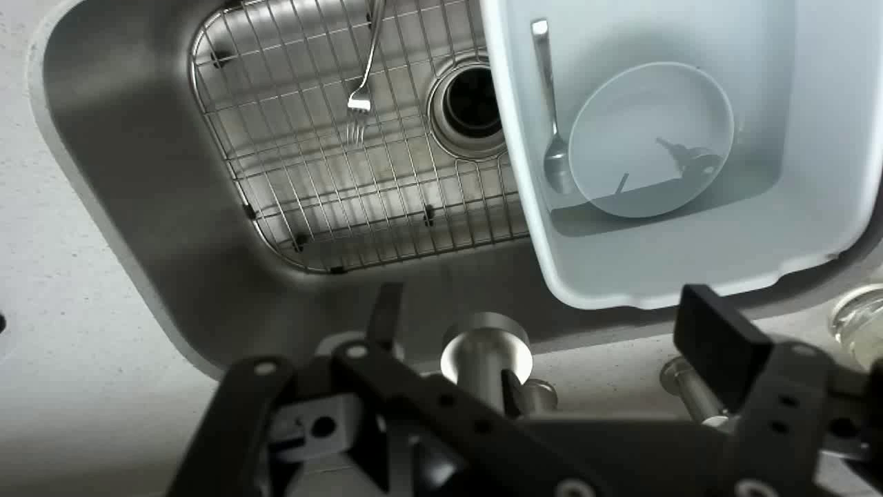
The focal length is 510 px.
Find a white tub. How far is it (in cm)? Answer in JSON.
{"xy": [821, 241], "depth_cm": 49.9}
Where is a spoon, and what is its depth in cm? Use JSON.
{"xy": [550, 90], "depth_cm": 58.2}
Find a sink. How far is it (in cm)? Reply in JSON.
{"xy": [124, 159], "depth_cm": 50.1}
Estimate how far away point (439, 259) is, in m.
0.710
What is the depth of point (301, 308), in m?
0.688
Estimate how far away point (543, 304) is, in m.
0.586
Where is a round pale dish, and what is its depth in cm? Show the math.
Location: (648, 132)
Edges: (614, 75), (686, 203)
Span in the image = sqrt((686 - 614)**2 + (203 - 75)**2) = 147 px
True span ~ 17.5 cm
Distance = focal length * true span / span in the image = 510 * 17.5 / 147 = 60.7 cm
